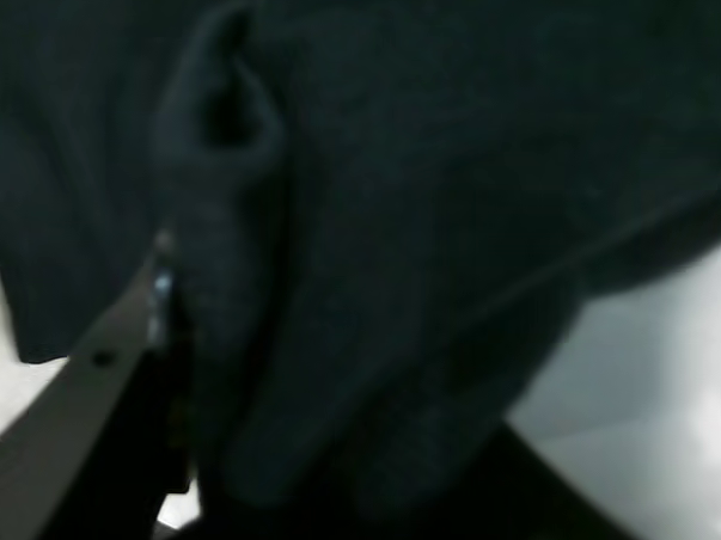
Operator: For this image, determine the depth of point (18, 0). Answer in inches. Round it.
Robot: About 10 inches from the camera.
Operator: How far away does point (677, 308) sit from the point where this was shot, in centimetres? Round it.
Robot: Its depth is about 20 centimetres.
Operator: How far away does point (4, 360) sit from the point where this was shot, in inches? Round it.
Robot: Roughly 14 inches.
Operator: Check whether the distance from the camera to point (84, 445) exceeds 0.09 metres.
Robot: no
